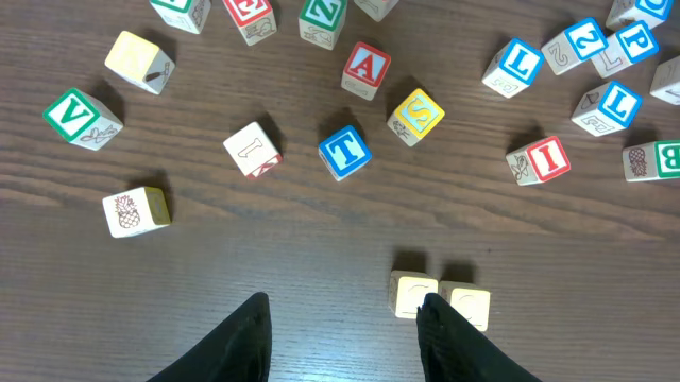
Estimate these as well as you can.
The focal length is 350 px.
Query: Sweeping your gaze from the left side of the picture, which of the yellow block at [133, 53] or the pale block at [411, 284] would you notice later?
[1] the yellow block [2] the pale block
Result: 2
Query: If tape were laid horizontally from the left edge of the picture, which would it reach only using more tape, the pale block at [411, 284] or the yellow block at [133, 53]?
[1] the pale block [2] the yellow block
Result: 1
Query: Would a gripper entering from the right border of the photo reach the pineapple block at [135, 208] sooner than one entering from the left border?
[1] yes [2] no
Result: 2
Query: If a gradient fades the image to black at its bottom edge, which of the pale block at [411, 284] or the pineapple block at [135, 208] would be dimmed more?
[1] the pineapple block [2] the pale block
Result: 2
